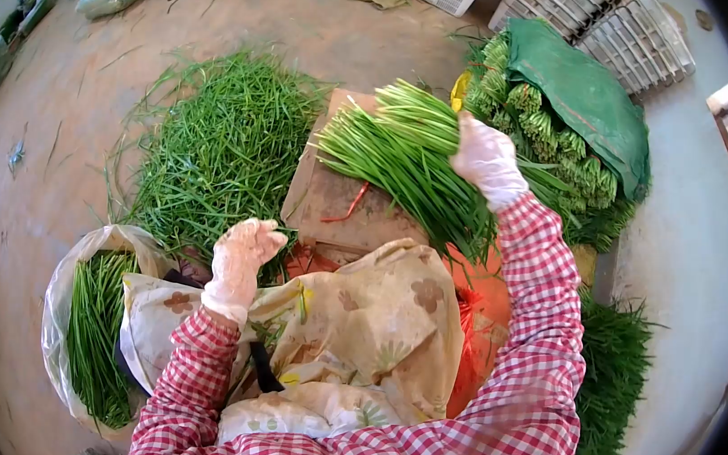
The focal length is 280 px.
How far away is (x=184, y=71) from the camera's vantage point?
806 millimetres

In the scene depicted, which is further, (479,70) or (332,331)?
(479,70)

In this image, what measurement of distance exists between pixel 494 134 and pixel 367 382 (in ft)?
1.298

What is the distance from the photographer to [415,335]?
0.331 metres

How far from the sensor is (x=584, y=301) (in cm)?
88.5

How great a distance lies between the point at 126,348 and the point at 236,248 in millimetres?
253

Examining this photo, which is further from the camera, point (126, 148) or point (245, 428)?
point (126, 148)

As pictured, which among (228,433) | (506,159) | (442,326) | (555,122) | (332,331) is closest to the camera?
(228,433)

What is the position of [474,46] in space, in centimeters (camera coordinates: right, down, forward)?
(54.1, -85.2, 102.5)

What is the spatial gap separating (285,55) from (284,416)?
1.149 m

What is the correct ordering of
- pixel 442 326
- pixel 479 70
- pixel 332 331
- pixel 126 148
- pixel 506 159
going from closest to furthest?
pixel 506 159, pixel 442 326, pixel 332 331, pixel 126 148, pixel 479 70

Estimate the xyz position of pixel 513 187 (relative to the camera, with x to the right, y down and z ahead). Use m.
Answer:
(0.180, -0.047, 0.293)

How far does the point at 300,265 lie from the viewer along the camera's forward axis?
768mm

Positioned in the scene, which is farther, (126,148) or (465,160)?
(126,148)

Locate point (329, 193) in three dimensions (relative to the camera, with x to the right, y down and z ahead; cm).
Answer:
(-6.8, -6.8, 54.2)

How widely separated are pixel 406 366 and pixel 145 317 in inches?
15.89

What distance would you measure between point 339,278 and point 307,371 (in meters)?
0.158

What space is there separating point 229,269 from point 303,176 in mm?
420

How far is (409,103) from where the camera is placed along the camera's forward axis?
0.329 metres

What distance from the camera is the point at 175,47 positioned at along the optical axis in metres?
0.803

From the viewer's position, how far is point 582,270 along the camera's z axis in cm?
102.4

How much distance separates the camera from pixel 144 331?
295 millimetres

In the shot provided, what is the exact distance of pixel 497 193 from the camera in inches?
11.95
